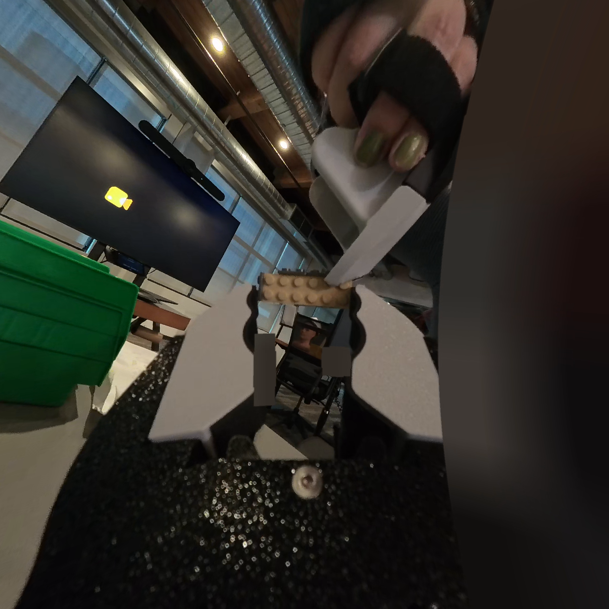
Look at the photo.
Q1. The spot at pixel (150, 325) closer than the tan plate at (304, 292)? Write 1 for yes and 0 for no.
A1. 0

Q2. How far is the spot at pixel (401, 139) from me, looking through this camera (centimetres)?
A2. 10.5

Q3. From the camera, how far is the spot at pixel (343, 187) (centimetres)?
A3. 11.7

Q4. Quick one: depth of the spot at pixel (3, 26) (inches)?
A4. 92.4

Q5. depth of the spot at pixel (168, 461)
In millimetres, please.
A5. 56

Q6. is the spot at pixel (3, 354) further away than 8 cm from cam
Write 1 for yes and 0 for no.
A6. 1

